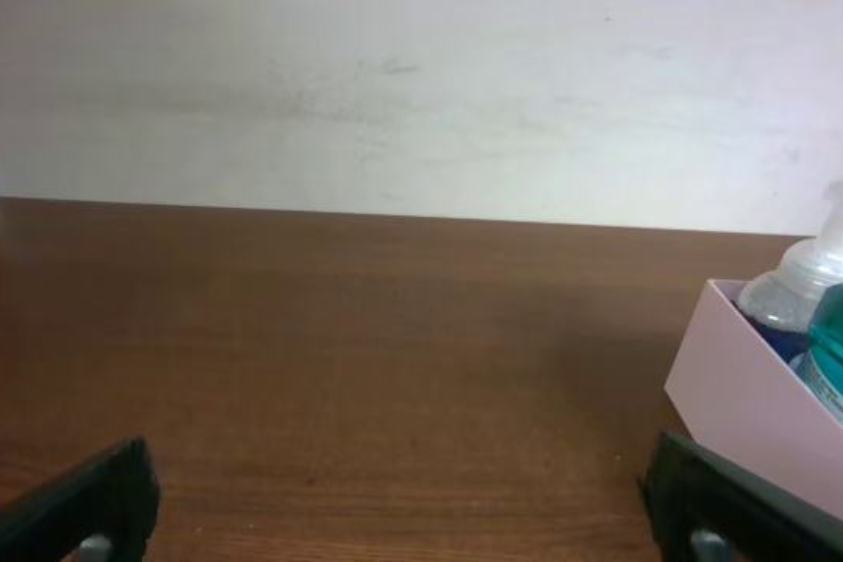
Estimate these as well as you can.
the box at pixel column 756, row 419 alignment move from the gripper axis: 188 millimetres right; 112 millimetres down.
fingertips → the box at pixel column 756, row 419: 259 millimetres.
